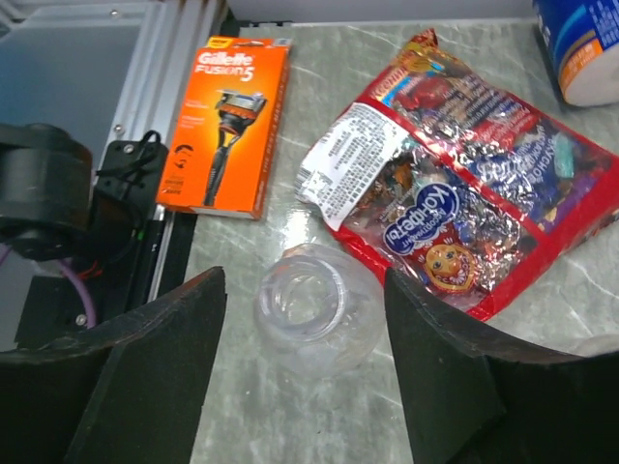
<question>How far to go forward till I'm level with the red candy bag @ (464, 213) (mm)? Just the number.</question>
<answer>112</answer>
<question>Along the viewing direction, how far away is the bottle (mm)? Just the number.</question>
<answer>310</answer>
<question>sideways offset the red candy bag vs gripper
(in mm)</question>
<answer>right 115</answer>
